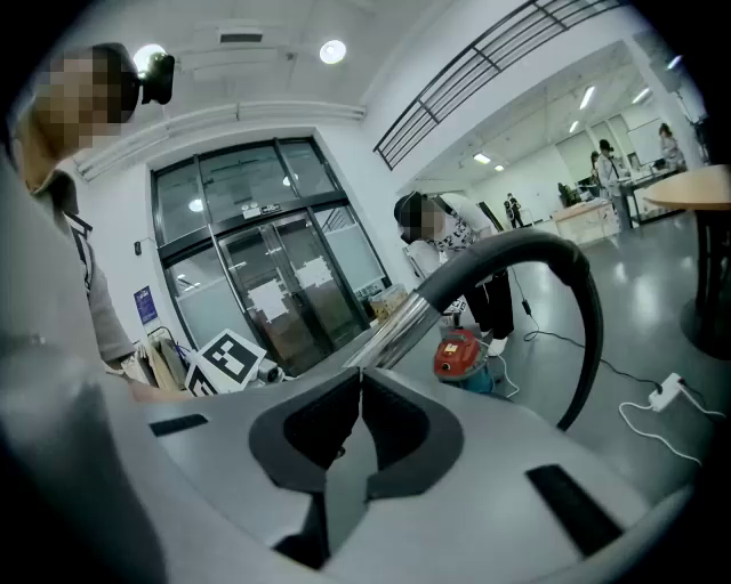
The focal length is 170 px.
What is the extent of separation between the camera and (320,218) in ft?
10.277

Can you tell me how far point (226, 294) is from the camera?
85.58 inches

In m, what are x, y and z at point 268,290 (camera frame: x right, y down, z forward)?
(-1.389, 0.079, 2.453)

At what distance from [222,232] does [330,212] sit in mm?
1986

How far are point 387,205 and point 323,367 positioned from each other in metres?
3.333

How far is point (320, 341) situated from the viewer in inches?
105.88

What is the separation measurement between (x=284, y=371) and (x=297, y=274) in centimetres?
153.5

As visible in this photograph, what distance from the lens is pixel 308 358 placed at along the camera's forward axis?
100.84 inches

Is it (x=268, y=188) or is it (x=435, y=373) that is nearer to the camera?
(x=435, y=373)

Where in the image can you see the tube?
[400, 332]

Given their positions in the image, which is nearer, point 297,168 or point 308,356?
point 308,356

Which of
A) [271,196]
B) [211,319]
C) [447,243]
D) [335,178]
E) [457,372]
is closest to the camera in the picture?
[457,372]

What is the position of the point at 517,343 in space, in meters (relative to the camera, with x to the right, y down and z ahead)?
(1.188, 0.445, 0.999)

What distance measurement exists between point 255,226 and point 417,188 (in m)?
3.989

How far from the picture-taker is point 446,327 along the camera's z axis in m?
1.082

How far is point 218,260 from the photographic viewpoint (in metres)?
2.187

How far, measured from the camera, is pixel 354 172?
10.720ft

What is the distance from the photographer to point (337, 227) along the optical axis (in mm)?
3299
